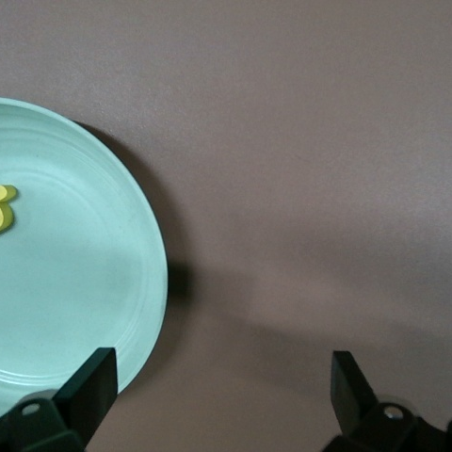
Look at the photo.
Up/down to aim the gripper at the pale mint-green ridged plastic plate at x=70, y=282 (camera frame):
up
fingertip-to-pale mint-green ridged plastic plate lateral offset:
left by 105 millimeters
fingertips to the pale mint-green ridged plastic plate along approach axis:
73 millimeters
